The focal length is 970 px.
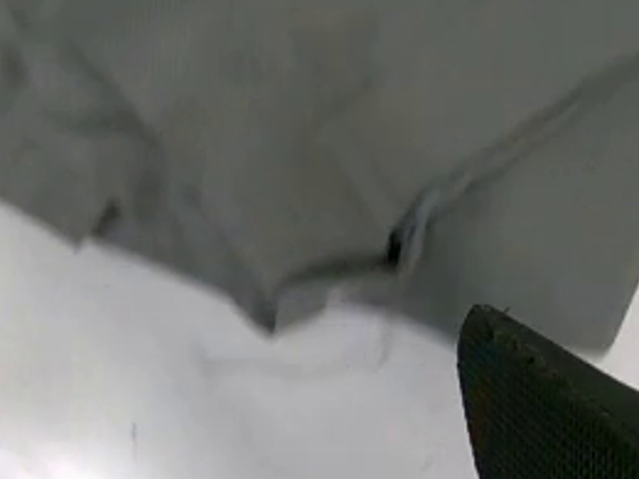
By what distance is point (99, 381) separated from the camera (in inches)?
12.96

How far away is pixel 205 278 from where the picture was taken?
32.3 centimetres

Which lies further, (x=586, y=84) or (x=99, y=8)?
(x=586, y=84)

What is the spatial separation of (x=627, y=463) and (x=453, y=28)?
0.24m

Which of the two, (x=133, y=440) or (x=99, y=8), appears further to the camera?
(x=133, y=440)

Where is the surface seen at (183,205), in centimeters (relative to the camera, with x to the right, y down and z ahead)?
(-4.4, -1.1, 30.7)

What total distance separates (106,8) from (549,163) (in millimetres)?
157

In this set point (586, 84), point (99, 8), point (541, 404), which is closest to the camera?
point (541, 404)

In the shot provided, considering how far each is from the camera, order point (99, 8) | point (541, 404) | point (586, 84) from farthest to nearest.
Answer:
point (586, 84)
point (99, 8)
point (541, 404)

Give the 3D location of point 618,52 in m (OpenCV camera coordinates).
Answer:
(0.098, -0.063, 0.331)

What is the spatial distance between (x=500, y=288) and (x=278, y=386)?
0.08 meters

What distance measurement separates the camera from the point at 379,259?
328 millimetres

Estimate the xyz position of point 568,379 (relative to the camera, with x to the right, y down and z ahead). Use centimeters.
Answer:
(2.8, 1.6, 11.4)

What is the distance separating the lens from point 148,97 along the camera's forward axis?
30.3cm

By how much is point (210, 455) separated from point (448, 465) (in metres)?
0.09

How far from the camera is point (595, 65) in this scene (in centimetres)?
33.1

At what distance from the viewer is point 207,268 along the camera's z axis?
321 mm

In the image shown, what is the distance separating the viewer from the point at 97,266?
318mm

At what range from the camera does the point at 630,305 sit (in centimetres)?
35.7

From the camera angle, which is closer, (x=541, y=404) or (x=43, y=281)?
(x=541, y=404)

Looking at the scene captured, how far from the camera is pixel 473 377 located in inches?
5.71
